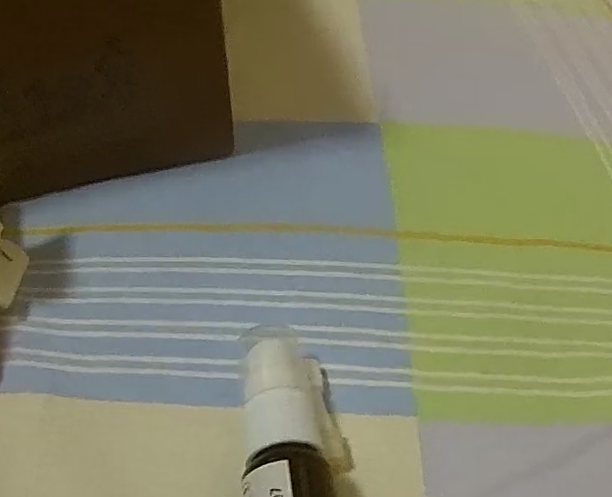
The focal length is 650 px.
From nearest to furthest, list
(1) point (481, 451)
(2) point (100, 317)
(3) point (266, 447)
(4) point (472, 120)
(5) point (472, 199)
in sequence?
(3) point (266, 447)
(1) point (481, 451)
(2) point (100, 317)
(5) point (472, 199)
(4) point (472, 120)

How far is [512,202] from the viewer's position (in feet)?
0.838

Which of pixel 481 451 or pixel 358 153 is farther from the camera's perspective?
pixel 358 153

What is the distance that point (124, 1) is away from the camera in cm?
21.6

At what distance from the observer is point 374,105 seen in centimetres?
30.2

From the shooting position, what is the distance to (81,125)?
0.810ft

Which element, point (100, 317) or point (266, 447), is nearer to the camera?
point (266, 447)

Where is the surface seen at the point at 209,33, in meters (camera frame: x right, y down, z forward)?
(-0.034, -0.080, 0.234)

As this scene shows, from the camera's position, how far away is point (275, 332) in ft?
0.695

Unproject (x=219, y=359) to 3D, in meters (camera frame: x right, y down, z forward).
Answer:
(-0.027, 0.035, 0.205)

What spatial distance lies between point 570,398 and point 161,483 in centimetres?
12.8

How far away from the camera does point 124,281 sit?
0.755 ft

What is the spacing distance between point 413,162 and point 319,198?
0.045m

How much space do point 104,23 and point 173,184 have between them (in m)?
0.075

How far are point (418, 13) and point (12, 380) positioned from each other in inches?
11.75

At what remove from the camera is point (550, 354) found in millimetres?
204

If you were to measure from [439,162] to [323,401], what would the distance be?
0.128 metres

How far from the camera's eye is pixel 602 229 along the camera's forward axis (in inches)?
9.68

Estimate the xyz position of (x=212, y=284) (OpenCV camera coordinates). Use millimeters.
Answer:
(-32, 12, 227)

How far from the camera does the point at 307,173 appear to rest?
0.267 m

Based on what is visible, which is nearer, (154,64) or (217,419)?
(217,419)

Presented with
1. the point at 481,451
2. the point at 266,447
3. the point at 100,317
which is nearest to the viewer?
the point at 266,447

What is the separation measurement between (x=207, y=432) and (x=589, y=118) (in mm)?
234
